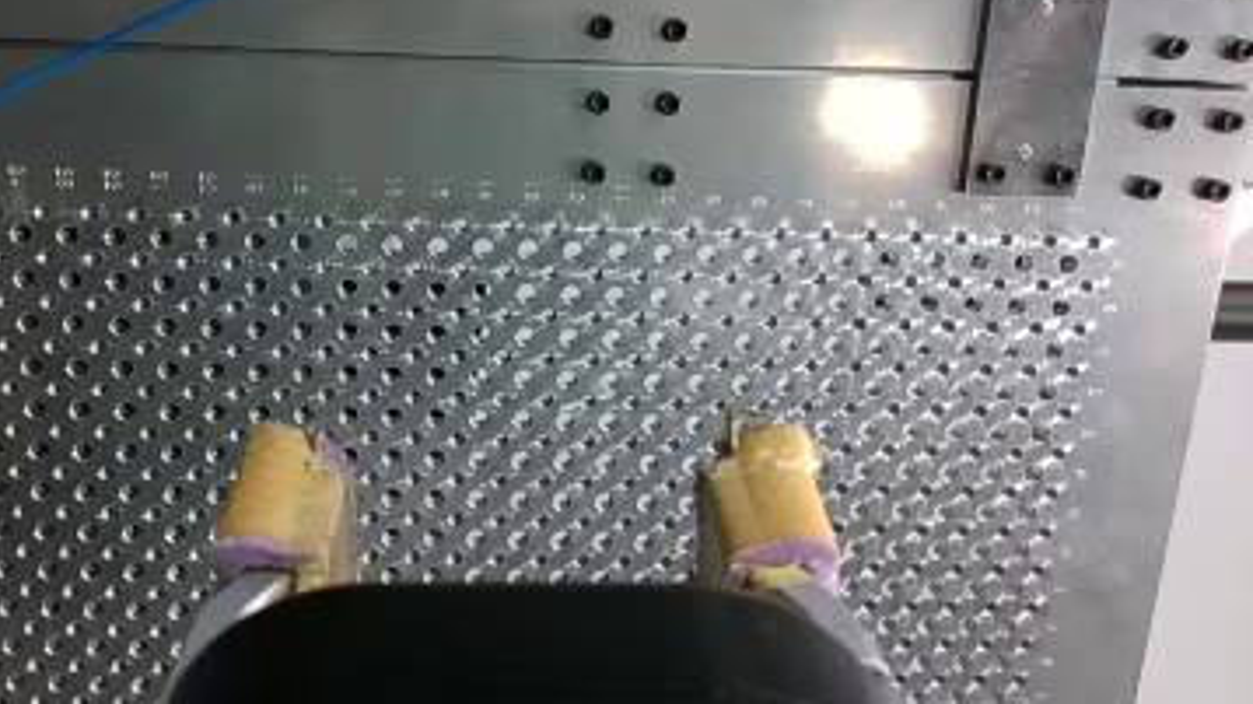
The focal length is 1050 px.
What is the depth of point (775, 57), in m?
0.440
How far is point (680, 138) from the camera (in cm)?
44.6
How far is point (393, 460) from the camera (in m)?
0.485
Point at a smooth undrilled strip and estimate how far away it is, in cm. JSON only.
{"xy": [295, 110], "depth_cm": 43.6}
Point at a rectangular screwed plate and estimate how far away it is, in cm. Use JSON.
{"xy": [1037, 75], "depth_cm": 44.1}
